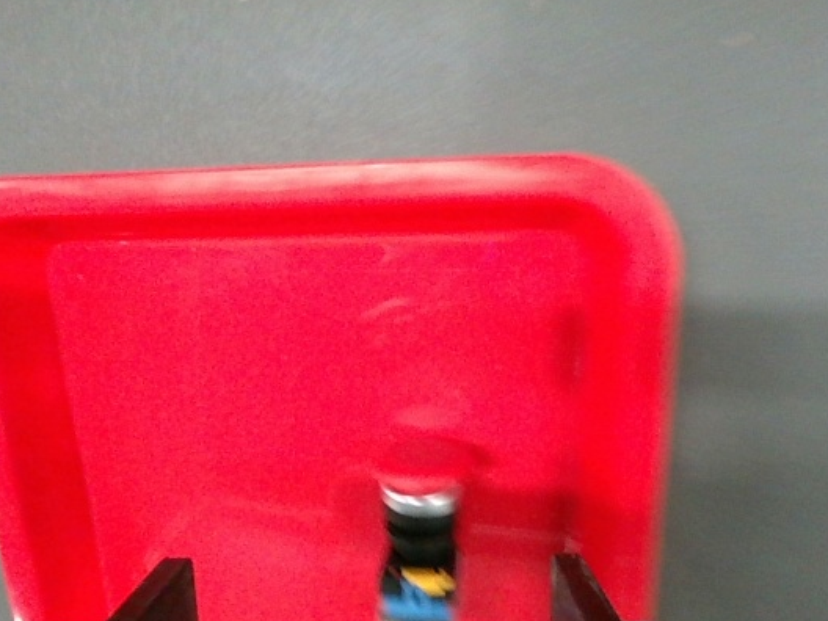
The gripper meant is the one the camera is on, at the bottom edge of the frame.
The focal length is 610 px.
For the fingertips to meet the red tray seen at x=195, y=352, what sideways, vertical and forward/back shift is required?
0.080 m to the left; 0.060 m up; 0.092 m forward
